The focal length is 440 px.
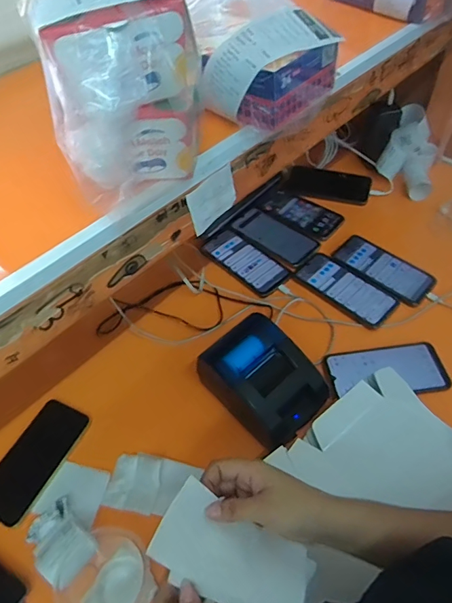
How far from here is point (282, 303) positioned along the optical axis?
721 millimetres

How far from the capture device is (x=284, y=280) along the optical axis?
0.762 metres

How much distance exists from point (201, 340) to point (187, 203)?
1.030 feet

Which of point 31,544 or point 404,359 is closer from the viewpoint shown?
point 31,544

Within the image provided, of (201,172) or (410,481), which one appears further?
(410,481)

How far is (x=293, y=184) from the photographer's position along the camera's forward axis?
3.060 feet

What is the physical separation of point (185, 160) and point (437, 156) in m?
0.749

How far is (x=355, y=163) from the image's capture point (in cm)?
93.5

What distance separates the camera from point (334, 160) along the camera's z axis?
0.953 m

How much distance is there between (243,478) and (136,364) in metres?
0.304

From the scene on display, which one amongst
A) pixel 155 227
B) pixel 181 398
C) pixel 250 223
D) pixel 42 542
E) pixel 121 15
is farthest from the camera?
pixel 250 223

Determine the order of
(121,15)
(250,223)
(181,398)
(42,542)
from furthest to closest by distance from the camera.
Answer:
(250,223) → (181,398) → (42,542) → (121,15)

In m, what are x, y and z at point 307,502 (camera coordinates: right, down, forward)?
(0.071, 0.174, 0.384)

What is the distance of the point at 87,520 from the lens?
0.535 metres

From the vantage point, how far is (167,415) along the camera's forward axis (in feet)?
1.999

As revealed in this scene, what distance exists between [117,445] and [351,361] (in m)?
0.353

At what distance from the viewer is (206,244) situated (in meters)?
0.825

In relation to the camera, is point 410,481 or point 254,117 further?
point 410,481

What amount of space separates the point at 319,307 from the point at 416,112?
0.450 metres

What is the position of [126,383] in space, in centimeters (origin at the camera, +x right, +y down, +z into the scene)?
(-14.5, 11.9, 64.4)

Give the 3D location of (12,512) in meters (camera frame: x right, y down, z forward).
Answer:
(-0.264, 0.260, 0.546)

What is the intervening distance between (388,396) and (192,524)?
1.036 feet

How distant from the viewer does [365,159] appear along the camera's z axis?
0.927 metres
